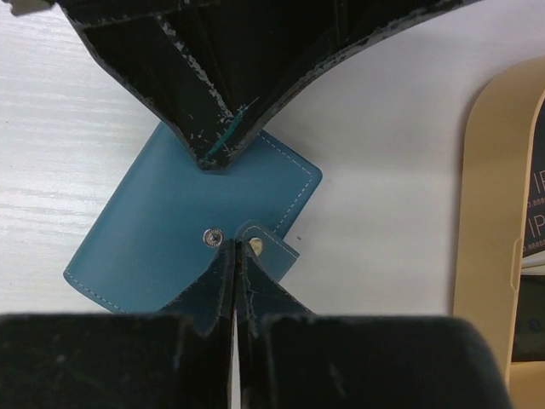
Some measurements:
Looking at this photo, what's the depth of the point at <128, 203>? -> About 154 mm.
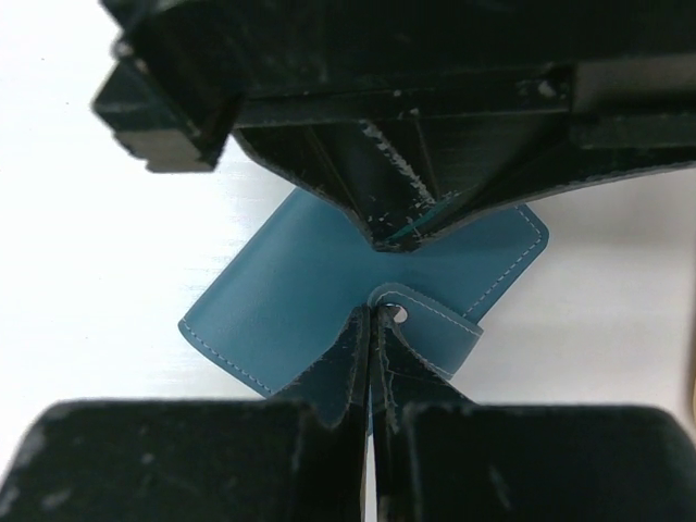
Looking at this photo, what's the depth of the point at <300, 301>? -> About 150 mm.
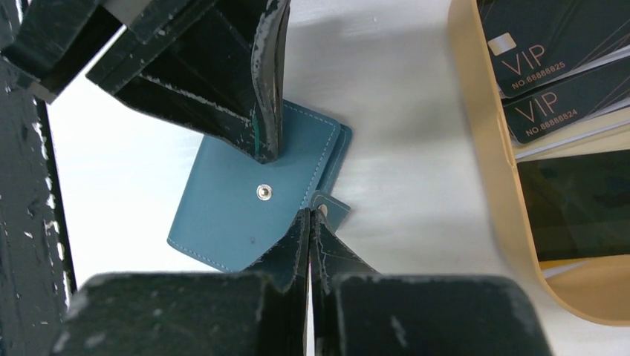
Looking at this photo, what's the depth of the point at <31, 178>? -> About 213 mm.
